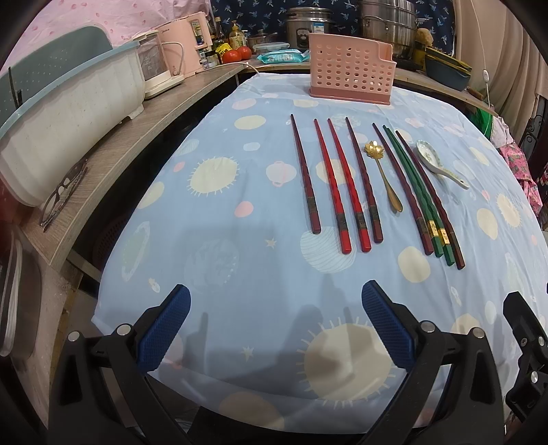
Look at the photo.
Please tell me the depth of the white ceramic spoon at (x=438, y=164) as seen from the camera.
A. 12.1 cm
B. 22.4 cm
B
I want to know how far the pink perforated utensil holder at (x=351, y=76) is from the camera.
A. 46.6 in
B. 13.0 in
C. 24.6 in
B
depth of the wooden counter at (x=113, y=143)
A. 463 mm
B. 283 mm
B
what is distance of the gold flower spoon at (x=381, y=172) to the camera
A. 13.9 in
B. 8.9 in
B
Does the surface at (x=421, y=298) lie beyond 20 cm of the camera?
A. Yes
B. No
B
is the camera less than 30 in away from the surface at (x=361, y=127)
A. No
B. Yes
B
